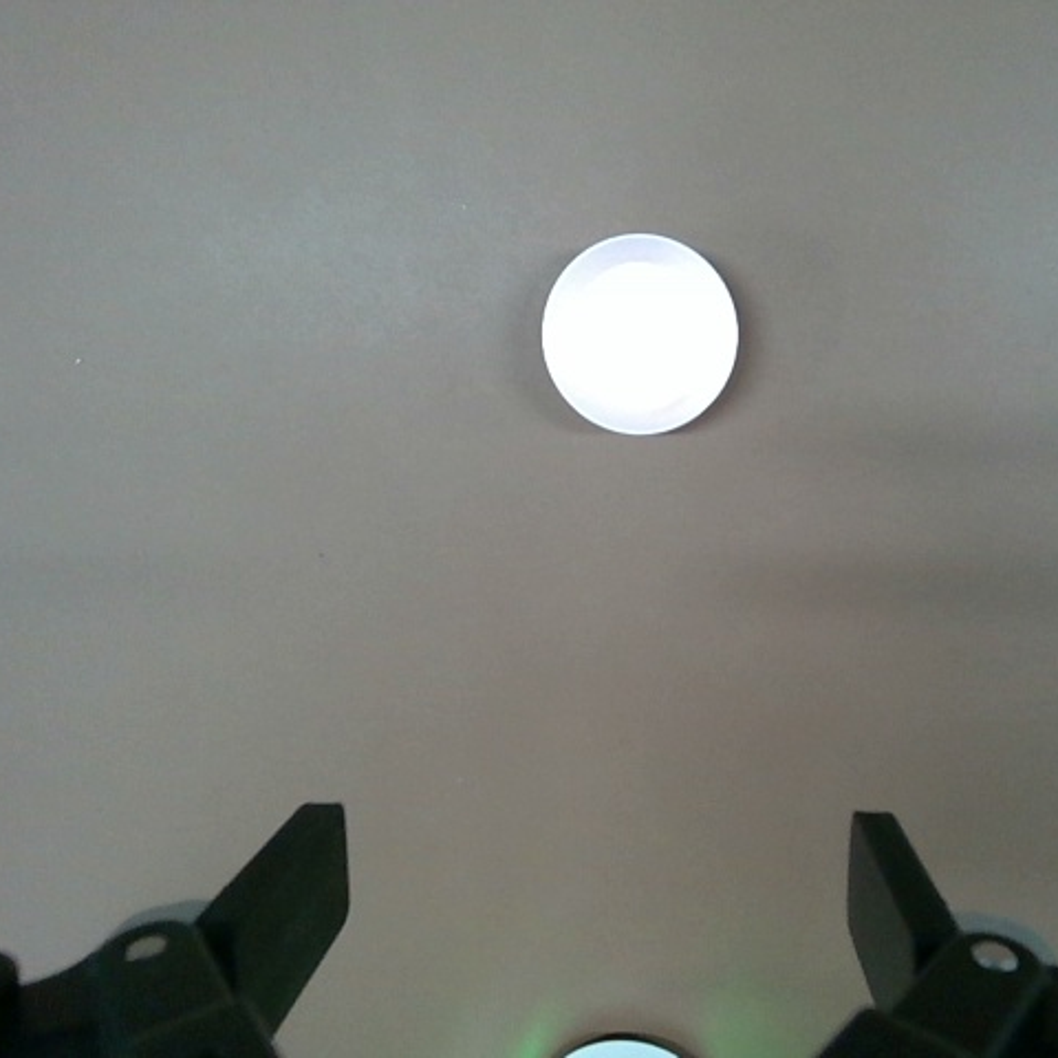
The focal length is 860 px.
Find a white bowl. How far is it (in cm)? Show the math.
Position in the image: (638, 318)
Edge pixels: (640, 234), (640, 433)
Size in pixels = 433 - 234 = 199 px
Actual size ~ 12.3 cm
Depth = focal length * actual size / size in pixels = 860 * 12.3 / 199 = 53.2 cm
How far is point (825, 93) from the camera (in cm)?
52.8
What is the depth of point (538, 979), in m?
0.678
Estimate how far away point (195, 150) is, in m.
0.547
